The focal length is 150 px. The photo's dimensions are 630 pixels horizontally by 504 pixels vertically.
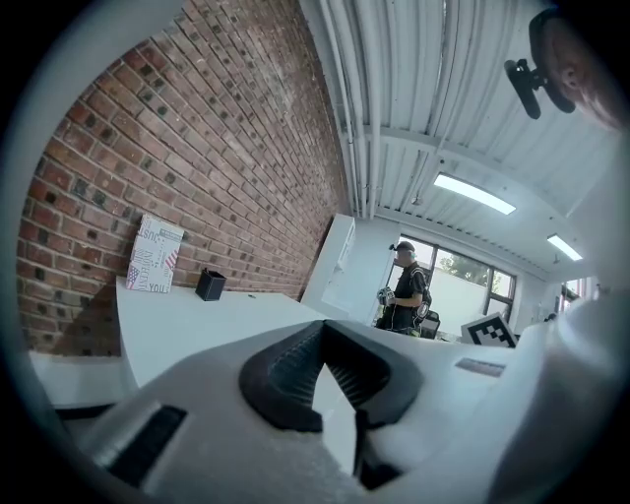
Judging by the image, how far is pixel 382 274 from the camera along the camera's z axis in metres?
2.912

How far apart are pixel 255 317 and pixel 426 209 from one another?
330.6 centimetres

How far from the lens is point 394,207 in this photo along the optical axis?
3.002 metres

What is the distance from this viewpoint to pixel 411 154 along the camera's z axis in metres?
1.650

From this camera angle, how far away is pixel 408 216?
2966 mm

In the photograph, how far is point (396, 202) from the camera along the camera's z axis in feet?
9.254

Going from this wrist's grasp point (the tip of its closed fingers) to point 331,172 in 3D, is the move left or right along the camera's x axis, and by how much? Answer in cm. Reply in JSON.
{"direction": "right", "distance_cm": 11.7}

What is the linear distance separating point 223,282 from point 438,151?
2228 millimetres

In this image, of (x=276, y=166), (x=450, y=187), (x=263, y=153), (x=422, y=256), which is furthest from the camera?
(x=422, y=256)

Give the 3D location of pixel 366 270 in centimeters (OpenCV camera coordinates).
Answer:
(95.7, 42.9, 299.2)

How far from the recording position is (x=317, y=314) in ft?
3.847

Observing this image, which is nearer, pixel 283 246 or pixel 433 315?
pixel 283 246

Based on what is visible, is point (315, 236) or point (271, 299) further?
point (315, 236)

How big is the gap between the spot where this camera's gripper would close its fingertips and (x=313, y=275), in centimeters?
182.5

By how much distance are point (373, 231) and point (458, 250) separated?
2.160 m

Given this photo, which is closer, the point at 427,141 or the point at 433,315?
the point at 427,141

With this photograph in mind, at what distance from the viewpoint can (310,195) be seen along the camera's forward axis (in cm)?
139.0

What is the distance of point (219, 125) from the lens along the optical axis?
17.95 inches

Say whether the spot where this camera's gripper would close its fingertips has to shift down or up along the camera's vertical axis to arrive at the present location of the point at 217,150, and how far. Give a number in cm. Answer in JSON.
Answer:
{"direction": "up", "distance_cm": 49.4}

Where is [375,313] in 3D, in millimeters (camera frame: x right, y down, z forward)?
(1108, 1294, 2763)

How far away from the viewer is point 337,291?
2987mm

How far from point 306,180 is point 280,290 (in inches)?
42.77

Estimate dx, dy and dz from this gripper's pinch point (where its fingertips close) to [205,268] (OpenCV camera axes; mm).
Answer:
(-546, 34, 477)

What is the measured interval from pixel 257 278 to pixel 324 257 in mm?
1022

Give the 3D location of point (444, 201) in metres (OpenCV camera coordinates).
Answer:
(2.195, -0.860, 2.116)

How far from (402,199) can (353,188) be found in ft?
3.466

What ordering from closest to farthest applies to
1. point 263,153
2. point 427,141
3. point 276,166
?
point 263,153 → point 276,166 → point 427,141
